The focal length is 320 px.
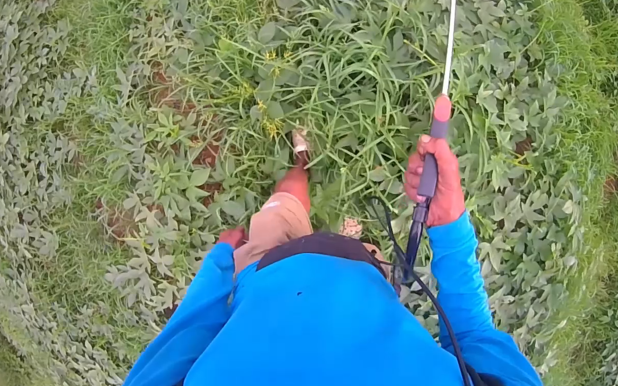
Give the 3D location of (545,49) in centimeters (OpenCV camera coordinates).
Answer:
(92.7, -53.1, 87.2)

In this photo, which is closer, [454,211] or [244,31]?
[454,211]

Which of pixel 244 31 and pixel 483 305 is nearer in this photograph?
pixel 483 305

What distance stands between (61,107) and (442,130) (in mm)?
1775

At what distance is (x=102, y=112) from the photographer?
46.95 inches

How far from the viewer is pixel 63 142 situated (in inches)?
50.96

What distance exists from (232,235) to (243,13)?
2.642ft

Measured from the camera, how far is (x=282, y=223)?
72.2 cm

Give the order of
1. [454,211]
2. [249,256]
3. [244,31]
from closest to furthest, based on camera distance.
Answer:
[454,211], [249,256], [244,31]

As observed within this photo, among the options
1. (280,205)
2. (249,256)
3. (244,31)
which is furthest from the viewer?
(244,31)

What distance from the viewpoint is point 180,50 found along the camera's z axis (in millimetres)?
1047

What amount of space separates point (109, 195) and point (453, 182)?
1.348 metres

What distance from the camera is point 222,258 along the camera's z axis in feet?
2.119

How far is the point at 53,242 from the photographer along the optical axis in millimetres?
1355

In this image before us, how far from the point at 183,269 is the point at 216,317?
2.688 ft

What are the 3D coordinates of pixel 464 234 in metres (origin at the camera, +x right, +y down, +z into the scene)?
(0.206, 0.059, 0.382)

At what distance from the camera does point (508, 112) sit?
94.6 centimetres

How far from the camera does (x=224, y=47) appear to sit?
40.98 inches

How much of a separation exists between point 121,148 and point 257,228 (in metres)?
0.866

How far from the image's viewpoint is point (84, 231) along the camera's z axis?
1.292 metres

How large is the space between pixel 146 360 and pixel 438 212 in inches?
15.99

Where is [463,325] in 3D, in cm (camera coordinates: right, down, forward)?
(21.2, 18.9, 37.3)

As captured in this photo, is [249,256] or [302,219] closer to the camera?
[249,256]
